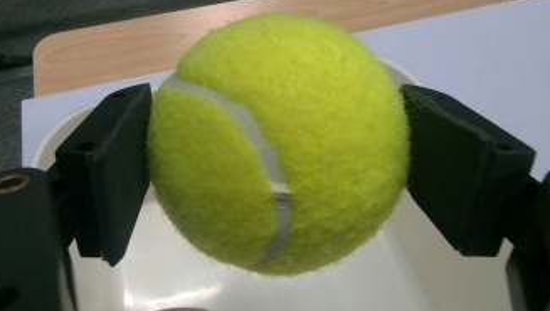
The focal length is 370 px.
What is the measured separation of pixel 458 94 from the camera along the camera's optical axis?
32.5 cm

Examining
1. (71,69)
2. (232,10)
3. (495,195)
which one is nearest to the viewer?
(495,195)

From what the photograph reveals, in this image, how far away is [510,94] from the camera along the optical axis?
1.086 feet

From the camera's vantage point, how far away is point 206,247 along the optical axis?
0.076 meters

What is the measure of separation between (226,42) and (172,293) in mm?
191

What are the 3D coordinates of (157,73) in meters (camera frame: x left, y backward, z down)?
(0.107, -0.322, -0.075)

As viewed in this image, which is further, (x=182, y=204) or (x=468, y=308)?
(x=468, y=308)

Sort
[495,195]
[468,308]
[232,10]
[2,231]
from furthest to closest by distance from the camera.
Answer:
[232,10]
[468,308]
[495,195]
[2,231]

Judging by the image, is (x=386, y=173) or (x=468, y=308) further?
(x=468, y=308)

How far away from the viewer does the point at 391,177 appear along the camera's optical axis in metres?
0.073

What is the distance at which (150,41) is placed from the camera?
1.165 ft

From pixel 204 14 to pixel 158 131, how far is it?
344mm

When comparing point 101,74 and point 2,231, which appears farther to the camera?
point 101,74

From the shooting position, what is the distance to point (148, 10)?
1299 millimetres

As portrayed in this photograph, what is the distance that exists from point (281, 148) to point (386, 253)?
208 mm

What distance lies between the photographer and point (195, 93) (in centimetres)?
6.7

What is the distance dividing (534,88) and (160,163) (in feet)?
1.222

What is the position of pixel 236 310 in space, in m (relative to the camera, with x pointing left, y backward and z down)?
(0.023, -0.220, 0.092)

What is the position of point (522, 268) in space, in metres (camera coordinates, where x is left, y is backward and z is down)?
(-0.046, -0.072, 0.021)

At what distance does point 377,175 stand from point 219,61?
36 millimetres

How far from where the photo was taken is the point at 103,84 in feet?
0.982

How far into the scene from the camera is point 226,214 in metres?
0.067

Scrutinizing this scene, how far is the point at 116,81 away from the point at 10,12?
1.308m
